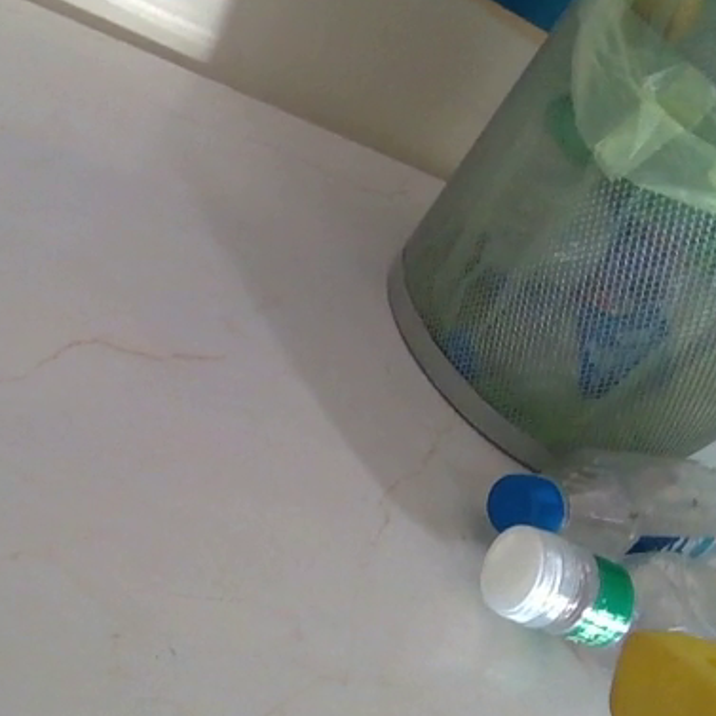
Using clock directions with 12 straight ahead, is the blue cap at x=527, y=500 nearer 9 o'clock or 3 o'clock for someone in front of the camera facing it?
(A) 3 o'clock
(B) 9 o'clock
B
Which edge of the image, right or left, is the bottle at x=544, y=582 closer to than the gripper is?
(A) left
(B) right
B
